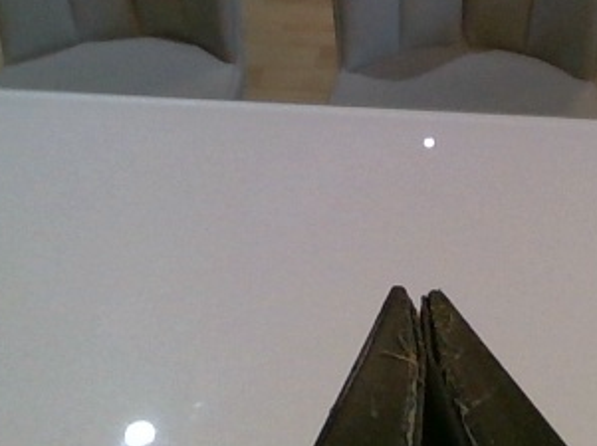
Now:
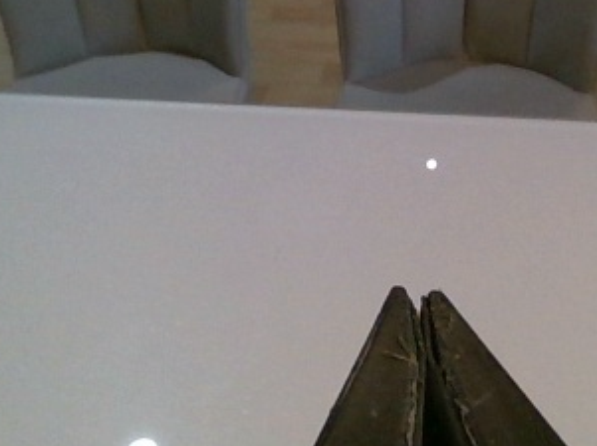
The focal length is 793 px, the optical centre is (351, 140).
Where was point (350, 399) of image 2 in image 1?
on the gripper
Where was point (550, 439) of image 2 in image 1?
on the gripper
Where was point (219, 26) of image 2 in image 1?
[212, 12]
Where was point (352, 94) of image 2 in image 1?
[348, 81]
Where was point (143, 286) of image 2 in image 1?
[131, 294]
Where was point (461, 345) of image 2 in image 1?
on the gripper
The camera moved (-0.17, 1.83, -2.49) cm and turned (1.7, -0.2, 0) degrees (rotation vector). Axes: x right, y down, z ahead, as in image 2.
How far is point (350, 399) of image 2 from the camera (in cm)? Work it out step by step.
In image 1: it moves with the camera, so can't triangulate
Depth ≈ 7.8 cm
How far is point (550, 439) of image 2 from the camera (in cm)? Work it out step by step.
In image 1: it moves with the camera, so can't triangulate
Depth ≈ 7.4 cm
